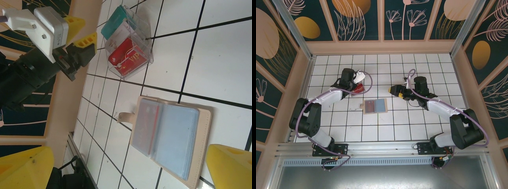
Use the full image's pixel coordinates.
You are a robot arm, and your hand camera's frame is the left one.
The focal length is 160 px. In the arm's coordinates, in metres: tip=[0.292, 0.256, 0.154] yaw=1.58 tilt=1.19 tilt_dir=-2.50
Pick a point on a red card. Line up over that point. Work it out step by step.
Red card: at (146, 125)
Where the gripper would land: (238, 154)
Gap right in the image ≈ -0.133 m
Gap up in the image ≈ 0.053 m
Image right, in the arm's axes = (cos(yaw), sin(yaw)) = (cos(1.58), sin(1.58)) = (-0.009, 1.000)
Image up, in the arm's axes = (-sin(yaw), cos(yaw)) = (-1.000, -0.009)
Move = gap right × image right + gap up × image up = -0.133 × (-0.009, 1.000) + 0.053 × (-1.000, -0.009) = (-0.052, -0.133) m
Target = tip + move = (0.292, 0.256) + (-0.052, -0.133) = (0.240, 0.123) m
Length of the move = √((-0.052)² + (-0.133)²) = 0.143 m
Lined up before the move (within 0.02 m)? 0.143 ≥ 0.02, so no
